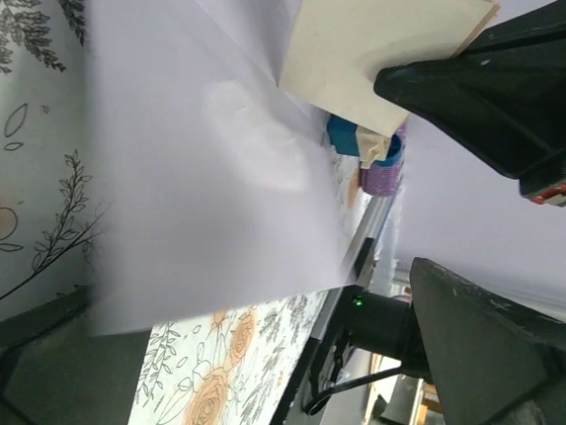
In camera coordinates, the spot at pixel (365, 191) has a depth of 0.434 meters.
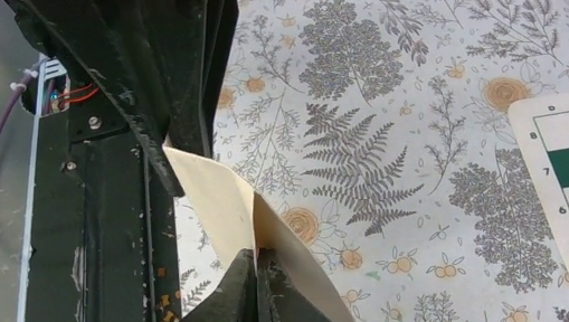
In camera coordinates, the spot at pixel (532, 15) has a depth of 0.519 meters.
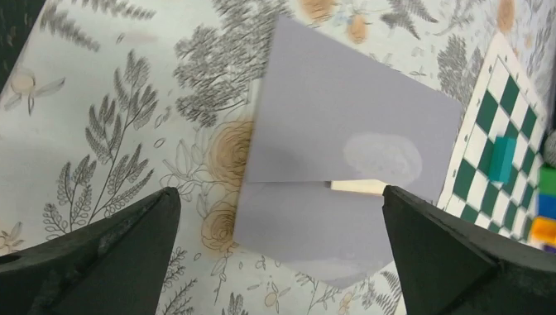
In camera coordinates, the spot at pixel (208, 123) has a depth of 0.184 meters.
